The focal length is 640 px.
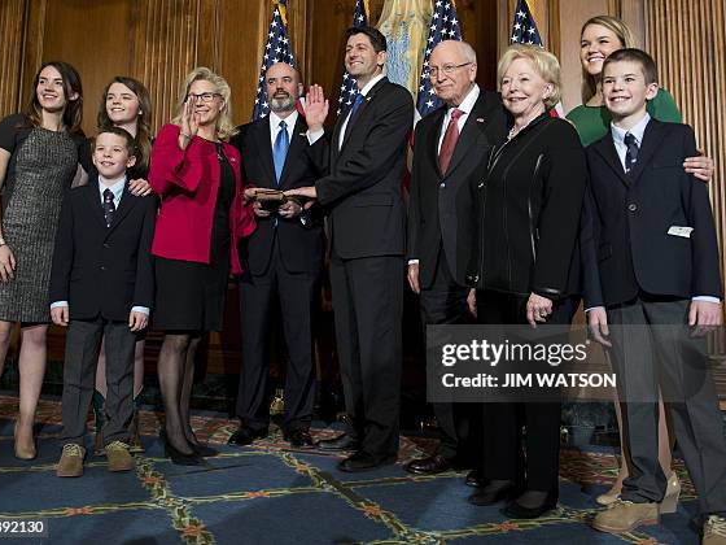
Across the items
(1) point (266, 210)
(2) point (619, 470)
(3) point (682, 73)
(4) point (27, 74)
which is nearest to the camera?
(2) point (619, 470)

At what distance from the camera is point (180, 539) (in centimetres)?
166

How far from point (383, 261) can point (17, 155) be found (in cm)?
158

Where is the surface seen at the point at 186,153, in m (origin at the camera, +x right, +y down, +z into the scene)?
(-0.70, -0.47, 2.52)

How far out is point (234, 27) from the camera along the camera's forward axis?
4.79 m

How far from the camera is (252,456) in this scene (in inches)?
105

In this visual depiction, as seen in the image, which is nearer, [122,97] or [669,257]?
[669,257]

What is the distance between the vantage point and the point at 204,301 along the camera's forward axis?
2578mm

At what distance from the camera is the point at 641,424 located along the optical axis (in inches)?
74.3

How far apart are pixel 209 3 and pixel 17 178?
2819 mm

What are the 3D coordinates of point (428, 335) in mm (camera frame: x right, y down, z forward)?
(264, 254, 2589)

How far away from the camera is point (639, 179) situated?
6.12 ft

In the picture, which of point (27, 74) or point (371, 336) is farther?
point (27, 74)

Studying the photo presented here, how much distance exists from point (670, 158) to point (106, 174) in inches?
79.9

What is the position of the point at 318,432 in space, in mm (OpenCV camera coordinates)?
(-233, 833, 3327)

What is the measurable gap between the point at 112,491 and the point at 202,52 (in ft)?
12.1

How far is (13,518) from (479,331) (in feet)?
5.06

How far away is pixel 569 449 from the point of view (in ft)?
10.0

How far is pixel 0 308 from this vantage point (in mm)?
2572

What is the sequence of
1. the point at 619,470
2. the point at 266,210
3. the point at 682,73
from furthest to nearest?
the point at 682,73 → the point at 266,210 → the point at 619,470

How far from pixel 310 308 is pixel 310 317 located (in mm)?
46

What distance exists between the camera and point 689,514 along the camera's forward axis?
2002mm
